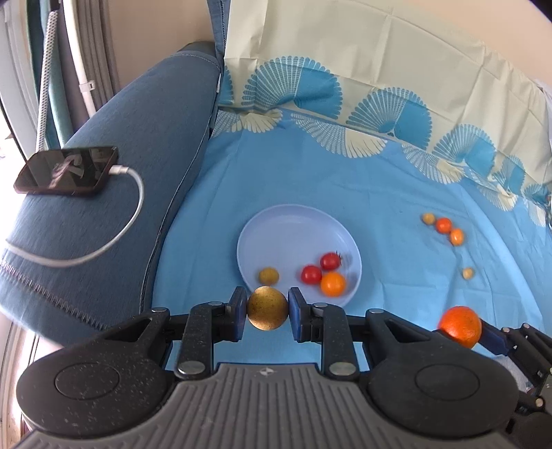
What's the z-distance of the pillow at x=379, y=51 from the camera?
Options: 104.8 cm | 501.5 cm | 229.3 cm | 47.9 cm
47.9 cm

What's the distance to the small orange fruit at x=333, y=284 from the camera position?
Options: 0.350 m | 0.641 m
0.350 m

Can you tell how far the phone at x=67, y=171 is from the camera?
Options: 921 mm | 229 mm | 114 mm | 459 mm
229 mm

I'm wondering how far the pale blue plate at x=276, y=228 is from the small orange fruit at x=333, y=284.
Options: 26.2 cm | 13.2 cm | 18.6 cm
13.2 cm

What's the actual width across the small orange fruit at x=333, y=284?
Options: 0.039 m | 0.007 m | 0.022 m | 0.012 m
0.039 m

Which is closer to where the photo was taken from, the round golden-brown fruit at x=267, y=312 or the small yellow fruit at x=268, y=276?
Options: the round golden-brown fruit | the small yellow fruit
the round golden-brown fruit

